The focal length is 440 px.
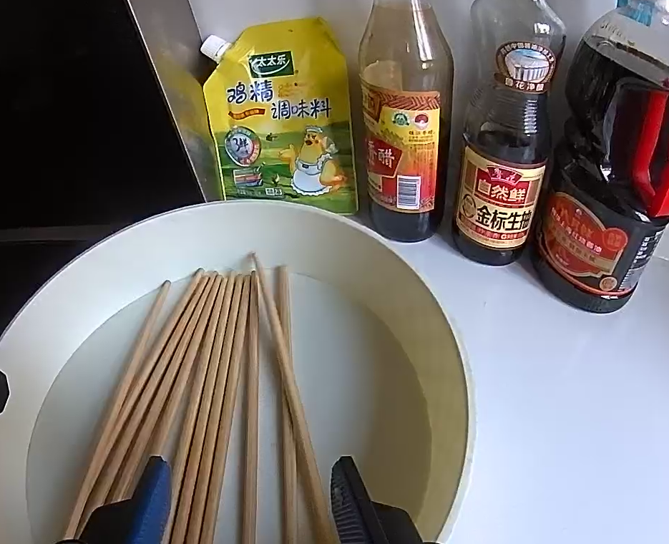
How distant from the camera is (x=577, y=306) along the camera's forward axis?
315 millimetres

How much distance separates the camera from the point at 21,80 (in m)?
0.29

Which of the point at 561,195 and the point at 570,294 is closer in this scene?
the point at 561,195

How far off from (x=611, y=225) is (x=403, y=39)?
177 millimetres

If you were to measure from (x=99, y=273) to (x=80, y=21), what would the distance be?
19.9 centimetres

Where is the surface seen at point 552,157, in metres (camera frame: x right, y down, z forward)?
(0.160, -0.089, 0.287)

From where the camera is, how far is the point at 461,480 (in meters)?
0.16

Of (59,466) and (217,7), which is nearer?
(59,466)

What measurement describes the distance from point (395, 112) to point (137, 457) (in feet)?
0.90

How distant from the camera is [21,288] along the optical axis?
38.1cm

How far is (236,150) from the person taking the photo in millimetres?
382

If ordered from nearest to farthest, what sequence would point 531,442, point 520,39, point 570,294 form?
point 520,39
point 531,442
point 570,294

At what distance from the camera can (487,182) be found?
0.30m

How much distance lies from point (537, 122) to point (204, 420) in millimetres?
286

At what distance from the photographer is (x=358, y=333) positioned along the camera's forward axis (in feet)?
0.92

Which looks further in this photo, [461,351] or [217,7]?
[217,7]

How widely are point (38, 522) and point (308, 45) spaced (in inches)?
15.74

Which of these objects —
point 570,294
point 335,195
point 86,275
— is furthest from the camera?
point 335,195

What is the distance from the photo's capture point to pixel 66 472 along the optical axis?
219 mm

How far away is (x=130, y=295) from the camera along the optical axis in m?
0.31

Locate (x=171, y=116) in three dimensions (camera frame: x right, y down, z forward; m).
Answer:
(-0.119, -0.127, 0.313)

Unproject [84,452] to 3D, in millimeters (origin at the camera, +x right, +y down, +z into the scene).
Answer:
(-157, 111, 229)

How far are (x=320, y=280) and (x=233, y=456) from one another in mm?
135
